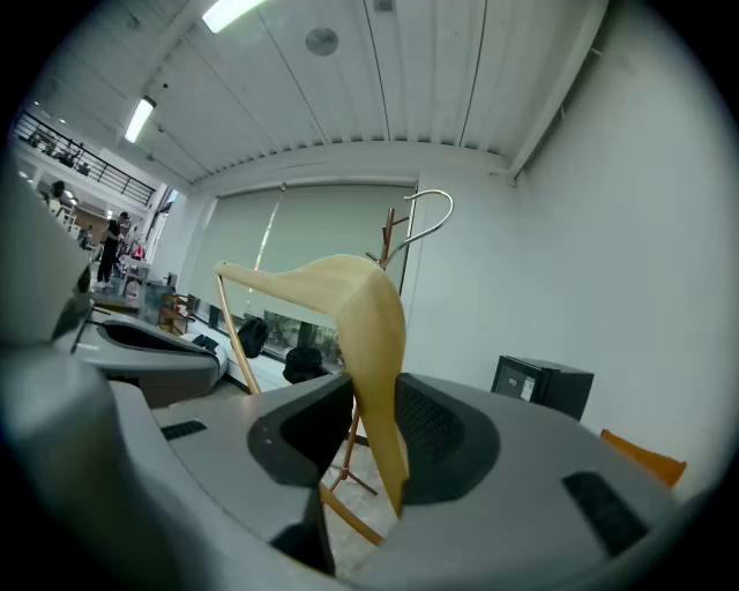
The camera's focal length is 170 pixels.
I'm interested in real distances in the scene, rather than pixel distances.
spatial distance the spot at (454, 303) to the spot at (475, 196): 1.01 m
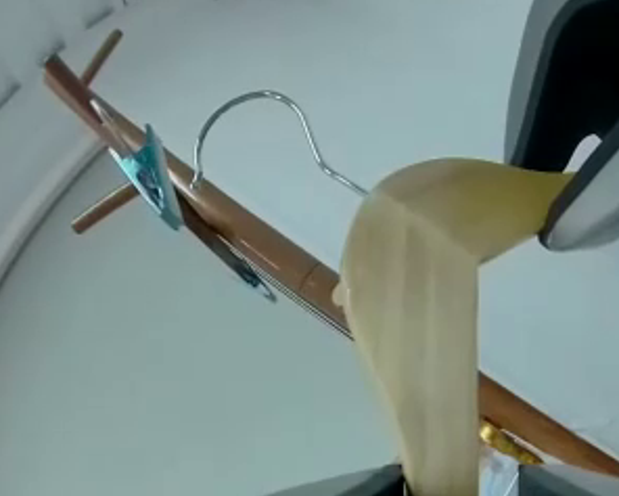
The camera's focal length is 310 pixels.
spatial distance the spot at (454, 262) to the spot at (321, 147): 0.95 m
